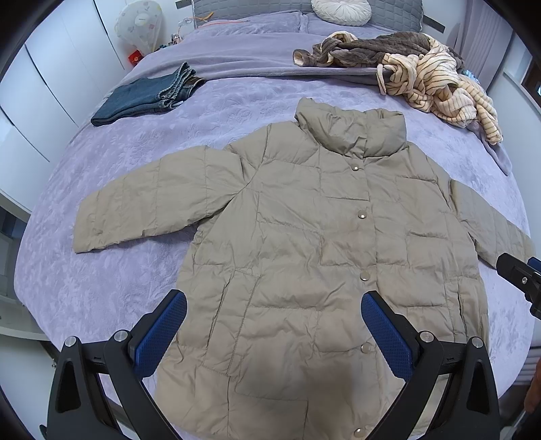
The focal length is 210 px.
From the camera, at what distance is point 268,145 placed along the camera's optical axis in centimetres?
36.5

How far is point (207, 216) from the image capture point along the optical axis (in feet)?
1.057

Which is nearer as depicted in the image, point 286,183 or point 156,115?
point 286,183

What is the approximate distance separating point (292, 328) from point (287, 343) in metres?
0.023

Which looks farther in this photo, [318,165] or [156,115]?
[156,115]

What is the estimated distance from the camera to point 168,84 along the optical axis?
0.488 meters

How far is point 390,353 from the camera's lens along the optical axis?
70 mm

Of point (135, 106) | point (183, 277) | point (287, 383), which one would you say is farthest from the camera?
point (135, 106)

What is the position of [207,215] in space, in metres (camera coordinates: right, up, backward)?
(-0.101, 0.024, -0.321)

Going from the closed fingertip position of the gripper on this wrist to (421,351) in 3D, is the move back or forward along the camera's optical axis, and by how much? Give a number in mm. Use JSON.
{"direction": "back", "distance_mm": 76}

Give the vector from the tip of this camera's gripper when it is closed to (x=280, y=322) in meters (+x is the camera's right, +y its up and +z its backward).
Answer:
(0.011, -0.085, -0.128)

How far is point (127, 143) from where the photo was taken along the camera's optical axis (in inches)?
16.86

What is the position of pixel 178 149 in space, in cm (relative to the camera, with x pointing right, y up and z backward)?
(-20.5, 17.8, -40.2)

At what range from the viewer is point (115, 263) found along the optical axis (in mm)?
321

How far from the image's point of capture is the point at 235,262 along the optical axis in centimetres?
29.7

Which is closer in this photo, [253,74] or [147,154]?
[147,154]

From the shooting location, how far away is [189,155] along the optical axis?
1.185 feet

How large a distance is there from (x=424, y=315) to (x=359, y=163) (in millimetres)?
292

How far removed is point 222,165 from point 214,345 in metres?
0.290

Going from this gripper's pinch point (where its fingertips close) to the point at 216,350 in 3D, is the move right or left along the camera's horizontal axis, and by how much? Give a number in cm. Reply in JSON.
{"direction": "left", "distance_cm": 7.5}

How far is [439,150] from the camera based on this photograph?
0.385m

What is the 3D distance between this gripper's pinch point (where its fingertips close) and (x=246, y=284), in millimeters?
161

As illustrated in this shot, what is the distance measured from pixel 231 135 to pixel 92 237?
15.30 inches

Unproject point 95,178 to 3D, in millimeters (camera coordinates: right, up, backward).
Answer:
(-471, 140, -402)

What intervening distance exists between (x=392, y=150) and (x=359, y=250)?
22.6 centimetres

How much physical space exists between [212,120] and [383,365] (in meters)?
0.577

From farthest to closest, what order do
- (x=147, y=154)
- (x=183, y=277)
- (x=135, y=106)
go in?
(x=135, y=106) > (x=147, y=154) > (x=183, y=277)
